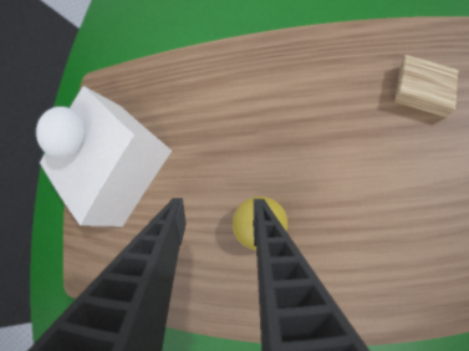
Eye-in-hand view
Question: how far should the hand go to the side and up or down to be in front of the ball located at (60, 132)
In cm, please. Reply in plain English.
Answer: The horizontal and vertical correction to target the ball located at (60, 132) is 13 cm left and 1 cm up.

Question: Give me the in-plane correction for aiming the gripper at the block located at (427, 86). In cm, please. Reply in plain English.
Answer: To point right at the block located at (427, 86), I need to shift 15 cm right and 4 cm up.

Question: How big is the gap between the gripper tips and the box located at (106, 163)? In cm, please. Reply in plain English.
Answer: The straight-line distance between the gripper tips and the box located at (106, 163) is 13 cm.

